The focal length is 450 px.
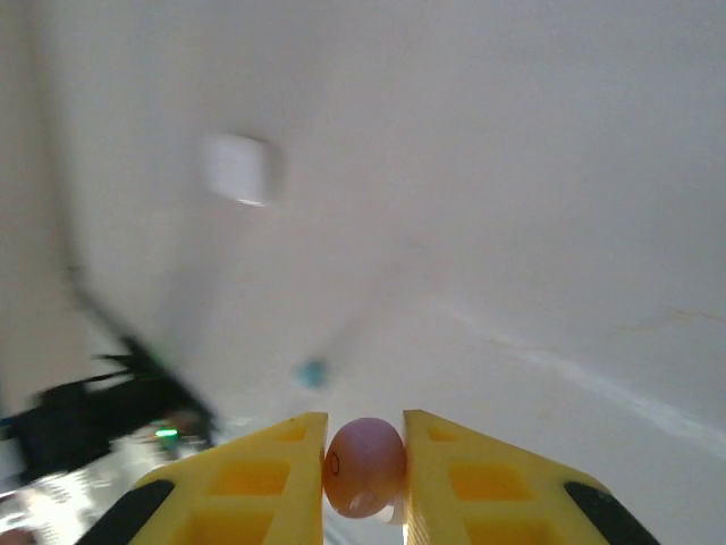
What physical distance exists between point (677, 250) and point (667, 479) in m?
0.097

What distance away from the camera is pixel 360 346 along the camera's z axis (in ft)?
0.946

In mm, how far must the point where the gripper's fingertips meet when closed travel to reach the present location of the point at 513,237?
137

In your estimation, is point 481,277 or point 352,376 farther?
point 352,376

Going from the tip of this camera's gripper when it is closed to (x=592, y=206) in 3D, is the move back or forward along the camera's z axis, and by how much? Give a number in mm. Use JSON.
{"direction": "forward", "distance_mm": 83}

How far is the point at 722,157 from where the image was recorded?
0.147m

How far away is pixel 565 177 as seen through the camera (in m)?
0.181

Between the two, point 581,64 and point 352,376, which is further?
point 352,376

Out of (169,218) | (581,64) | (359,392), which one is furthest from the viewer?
(169,218)

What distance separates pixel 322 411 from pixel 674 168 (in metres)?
0.265

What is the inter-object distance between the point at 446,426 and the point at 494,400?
16.2 centimetres

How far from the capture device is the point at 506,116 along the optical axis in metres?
0.191

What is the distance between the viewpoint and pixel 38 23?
21.48 inches

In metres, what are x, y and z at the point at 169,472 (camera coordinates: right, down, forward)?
(-0.028, 0.030, 0.065)

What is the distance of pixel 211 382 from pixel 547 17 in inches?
16.28

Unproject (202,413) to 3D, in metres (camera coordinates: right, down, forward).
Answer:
(-0.172, 0.154, 0.484)

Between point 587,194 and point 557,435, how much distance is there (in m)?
0.113

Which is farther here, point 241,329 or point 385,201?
point 241,329

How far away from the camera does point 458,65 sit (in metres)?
0.201

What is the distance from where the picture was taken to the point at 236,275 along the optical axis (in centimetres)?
36.9

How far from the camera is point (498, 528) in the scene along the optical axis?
5.8cm

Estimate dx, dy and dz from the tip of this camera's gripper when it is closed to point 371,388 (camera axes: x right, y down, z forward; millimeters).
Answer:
(6, 42, 196)

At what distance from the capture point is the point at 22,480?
1.372 ft

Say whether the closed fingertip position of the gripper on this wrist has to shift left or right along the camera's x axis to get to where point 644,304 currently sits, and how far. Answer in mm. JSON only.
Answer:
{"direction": "right", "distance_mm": 110}

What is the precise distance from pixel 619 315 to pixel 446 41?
14.1cm

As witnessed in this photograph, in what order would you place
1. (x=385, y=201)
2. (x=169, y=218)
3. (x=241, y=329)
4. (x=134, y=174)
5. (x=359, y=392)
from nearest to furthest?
(x=385, y=201) → (x=359, y=392) → (x=241, y=329) → (x=169, y=218) → (x=134, y=174)

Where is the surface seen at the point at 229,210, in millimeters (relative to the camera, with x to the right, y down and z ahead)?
(-104, -49, 352)
